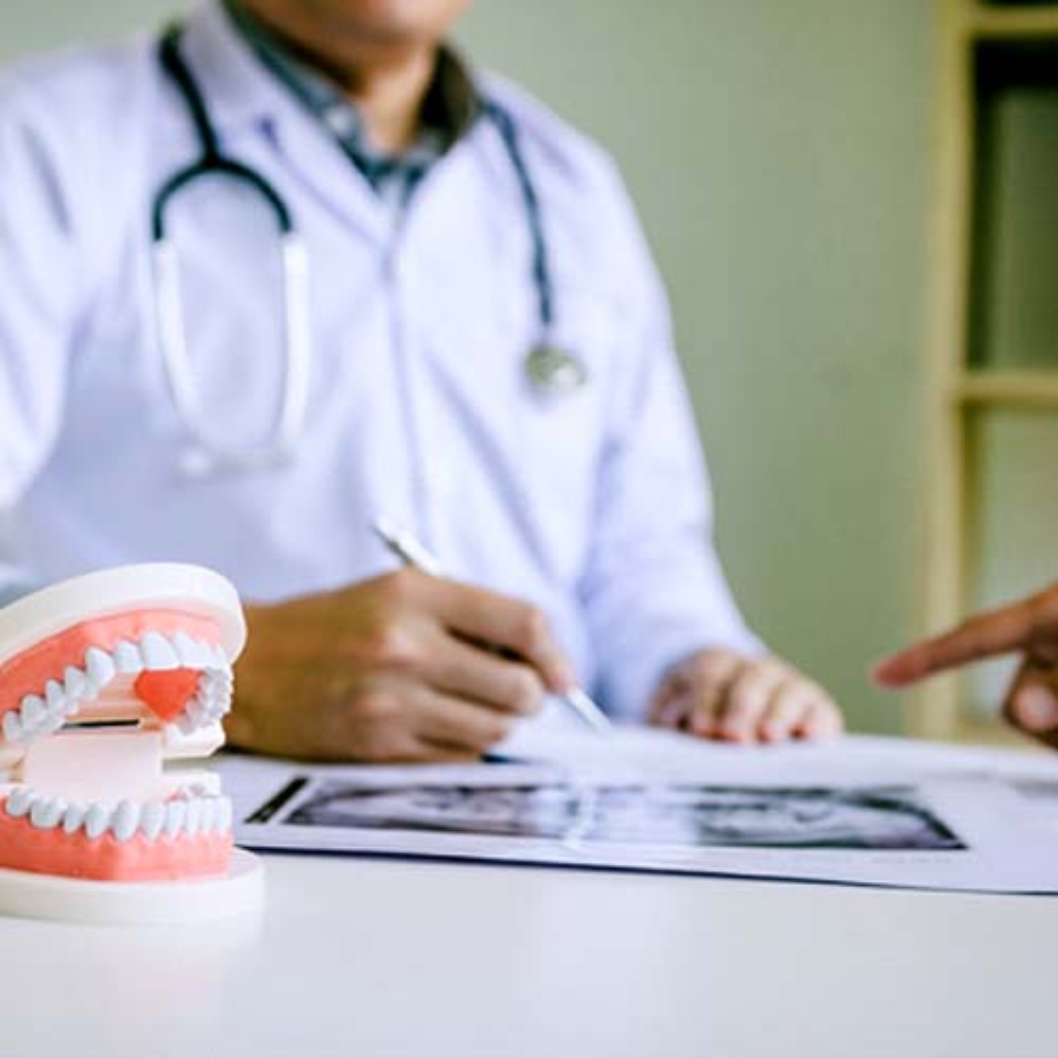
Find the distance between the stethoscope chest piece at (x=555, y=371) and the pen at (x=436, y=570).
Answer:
Looks like 40 cm.
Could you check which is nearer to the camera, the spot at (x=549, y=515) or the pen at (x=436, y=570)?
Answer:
The pen at (x=436, y=570) is in front.
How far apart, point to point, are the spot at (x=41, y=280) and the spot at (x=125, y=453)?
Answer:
11 cm or so.
